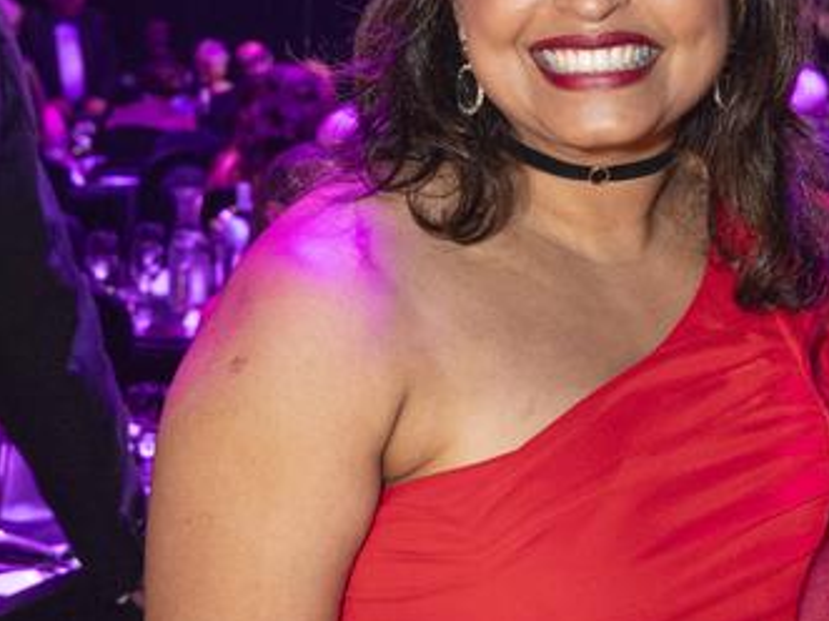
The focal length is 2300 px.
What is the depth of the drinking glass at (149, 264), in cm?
575.0
